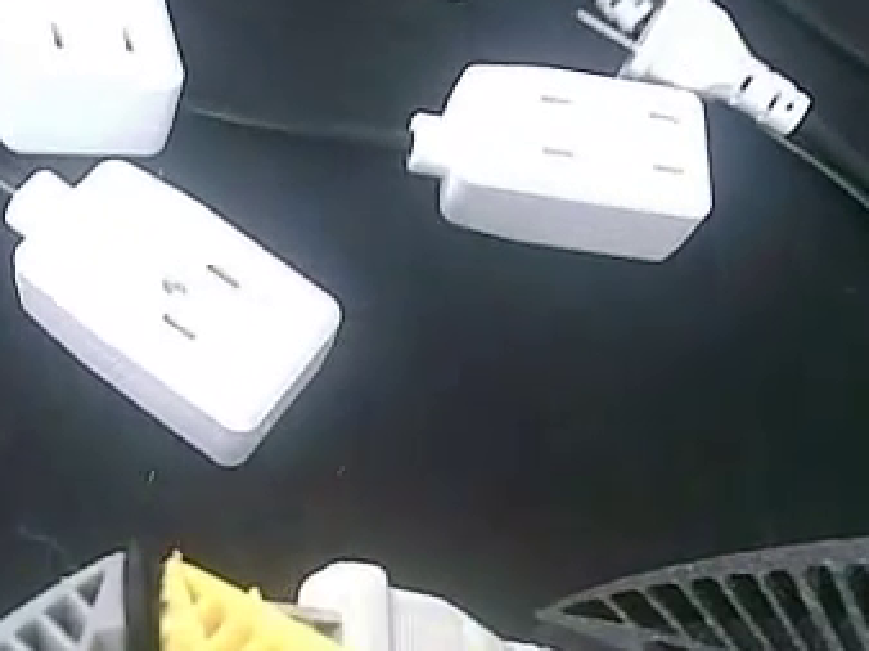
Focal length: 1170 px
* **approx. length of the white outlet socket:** 56 millimetres.
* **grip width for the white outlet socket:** 32 millimetres.
